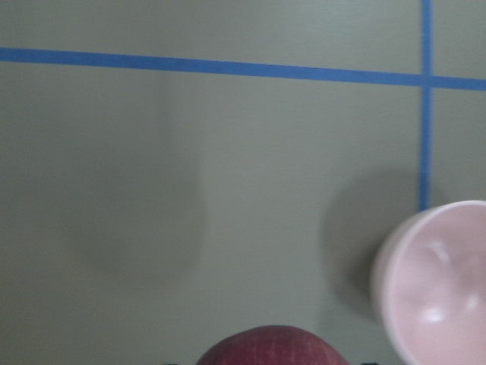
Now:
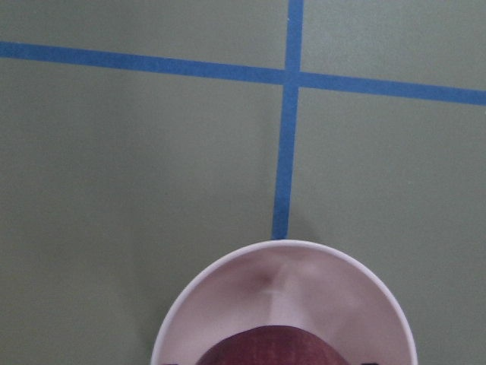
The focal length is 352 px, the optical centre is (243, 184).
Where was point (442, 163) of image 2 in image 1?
out of view
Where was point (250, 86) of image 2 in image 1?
[396, 88]
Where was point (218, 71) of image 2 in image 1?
[371, 77]
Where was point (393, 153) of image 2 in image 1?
out of view
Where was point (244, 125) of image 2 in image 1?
[393, 119]
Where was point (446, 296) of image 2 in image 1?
out of view
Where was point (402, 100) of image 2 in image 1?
out of view
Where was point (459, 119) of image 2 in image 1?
out of view
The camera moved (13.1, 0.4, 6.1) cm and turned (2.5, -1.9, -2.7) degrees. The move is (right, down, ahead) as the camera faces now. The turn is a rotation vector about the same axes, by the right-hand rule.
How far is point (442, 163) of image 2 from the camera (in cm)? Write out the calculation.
Same point in image 1: out of view, so can't triangulate
Estimated depth ≈ 22.6 cm
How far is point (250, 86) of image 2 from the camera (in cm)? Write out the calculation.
Same point in image 1: (396, 88)
Lens distortion: small
Without the rotation = (396, 88) rotated by (-2.5, 1.9, 2.7) degrees = (412, 111)
Disparity in x = 412 - 250 = 162 px
Pixels from centre = 412 - 243 = 169 px
Depth = (focal length * move right - pixels from centre * move ahead) / disparity = (352 * 13.1 - 169 * 6.1) / 162 = (4611.2 - 1030.9) / 162 = 3580.3 / 162 = 22.1 cm
